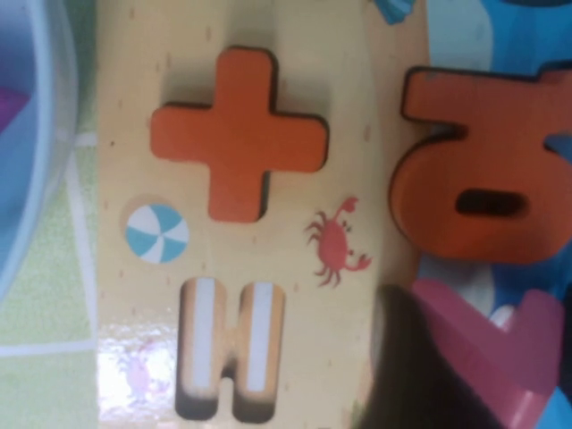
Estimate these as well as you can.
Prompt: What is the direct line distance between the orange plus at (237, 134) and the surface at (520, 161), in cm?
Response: about 5.8 centimetres

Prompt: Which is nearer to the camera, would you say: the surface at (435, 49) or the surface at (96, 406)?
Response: the surface at (435, 49)

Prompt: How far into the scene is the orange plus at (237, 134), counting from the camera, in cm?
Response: about 10.8 centimetres

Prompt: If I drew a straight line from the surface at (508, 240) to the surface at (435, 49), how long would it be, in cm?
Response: about 4.3 centimetres

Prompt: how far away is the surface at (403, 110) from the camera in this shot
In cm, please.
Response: about 11.2 centimetres

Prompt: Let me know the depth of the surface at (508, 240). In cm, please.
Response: about 11.5 centimetres

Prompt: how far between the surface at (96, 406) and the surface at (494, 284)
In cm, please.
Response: about 9.9 centimetres

